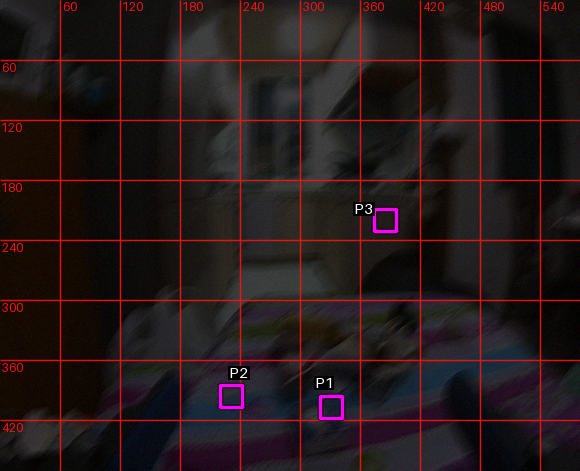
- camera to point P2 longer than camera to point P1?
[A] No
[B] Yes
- [B]
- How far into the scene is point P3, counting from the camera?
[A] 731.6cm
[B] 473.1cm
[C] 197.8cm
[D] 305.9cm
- [C]
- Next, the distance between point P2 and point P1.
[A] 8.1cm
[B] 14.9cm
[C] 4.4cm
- [B]
